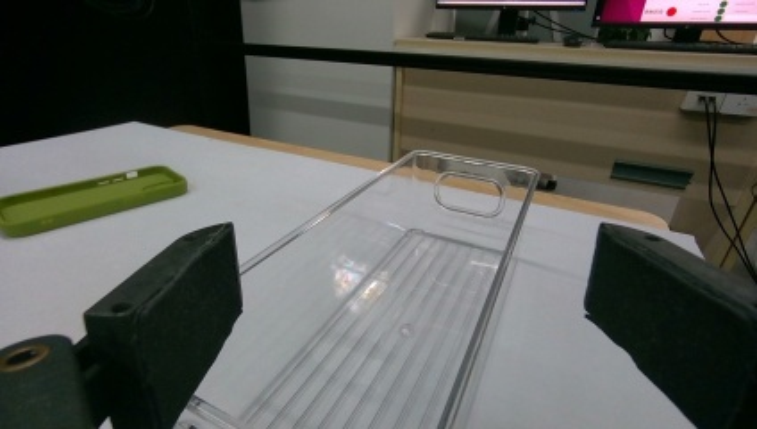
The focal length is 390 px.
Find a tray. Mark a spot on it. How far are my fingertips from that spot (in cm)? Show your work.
Where the fingertips would meet: at (408, 236), depth ≈ 11.2 cm
Tray: at (372, 290), depth ≈ 26.4 cm
Ahead = object depth − fingertip depth = 26.4 − 11.2 = 15.2 cm
Right of the fingertips ≈ -1.2 cm
Down from the fingertips ≈ 4.5 cm
Straight-line distance = √(ahead² + right² + down²) = √(15.2² + (-1.2)² + 4.5²) = 15.9 cm
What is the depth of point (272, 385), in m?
0.192
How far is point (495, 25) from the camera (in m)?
1.856
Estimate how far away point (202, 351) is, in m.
0.077
